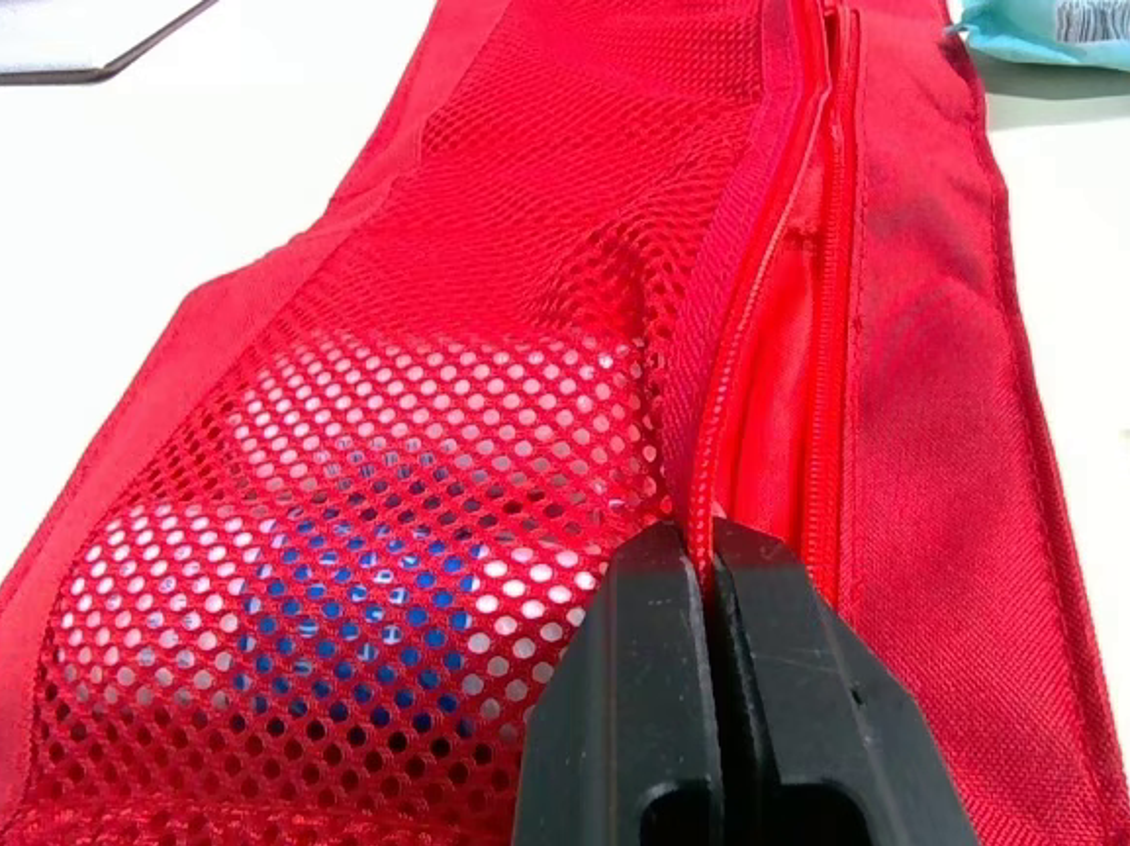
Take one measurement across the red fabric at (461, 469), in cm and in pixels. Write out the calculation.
Physical size ~ 17.1 cm
Endpoints: (79, 469), (1054, 469)
Apparent size = 1054 - 79 = 975 px
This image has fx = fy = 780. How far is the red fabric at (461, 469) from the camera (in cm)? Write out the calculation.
Depth = focal length * physical size / apparent size = 780 * 17.1 / 975 = 13.7 cm
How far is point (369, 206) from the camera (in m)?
0.188
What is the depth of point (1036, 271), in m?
0.147
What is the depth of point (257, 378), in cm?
13.6
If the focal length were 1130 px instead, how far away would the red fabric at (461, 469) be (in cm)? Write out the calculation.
Depth = focal length * physical size / apparent size = 1130 * 17.1 / 975 = 19.8 cm
